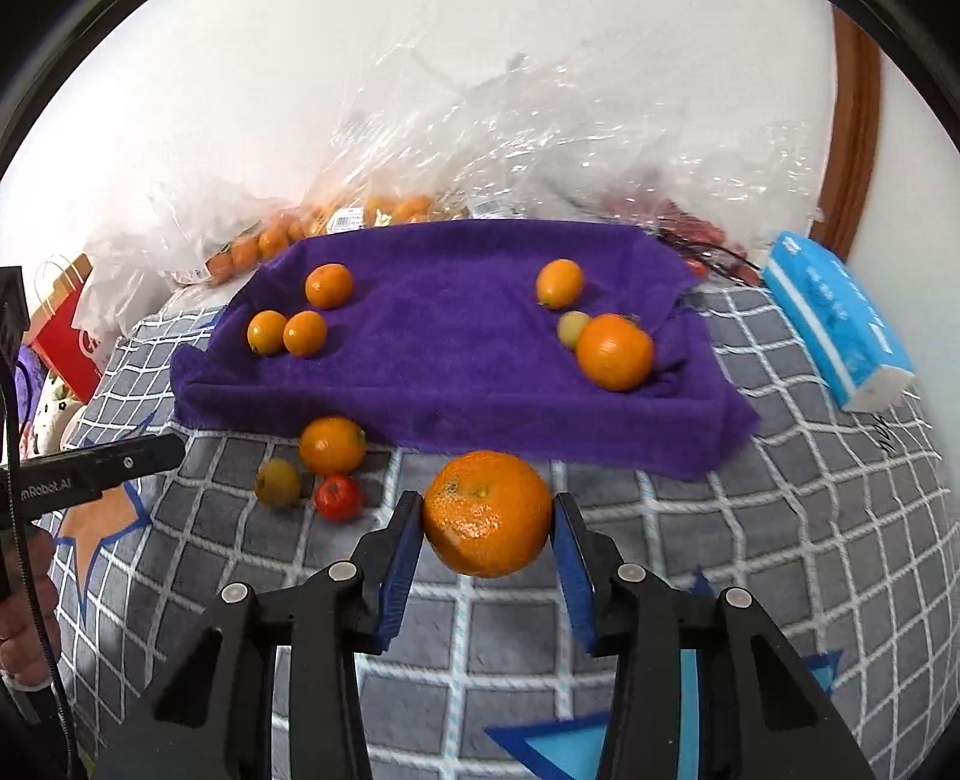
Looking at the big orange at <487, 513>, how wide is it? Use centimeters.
4 centimeters.

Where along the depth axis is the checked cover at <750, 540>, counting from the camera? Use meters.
0.14 meters.

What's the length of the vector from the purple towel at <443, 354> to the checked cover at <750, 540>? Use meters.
0.21 meters.

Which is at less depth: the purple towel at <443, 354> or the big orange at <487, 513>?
The big orange.

